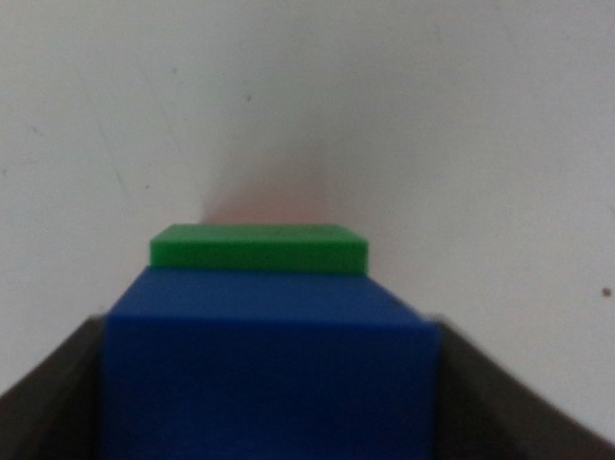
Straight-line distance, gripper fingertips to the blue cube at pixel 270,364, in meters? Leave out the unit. 0.026
